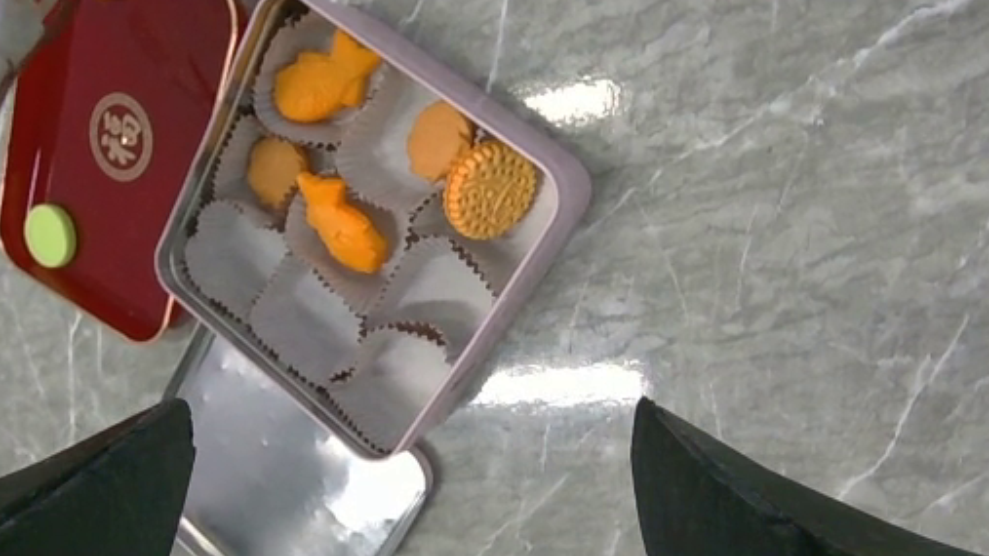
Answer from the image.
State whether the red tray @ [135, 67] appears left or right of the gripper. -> left
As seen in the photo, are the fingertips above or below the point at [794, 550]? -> above
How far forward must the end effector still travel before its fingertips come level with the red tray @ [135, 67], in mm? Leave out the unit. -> 352
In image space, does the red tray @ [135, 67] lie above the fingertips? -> yes
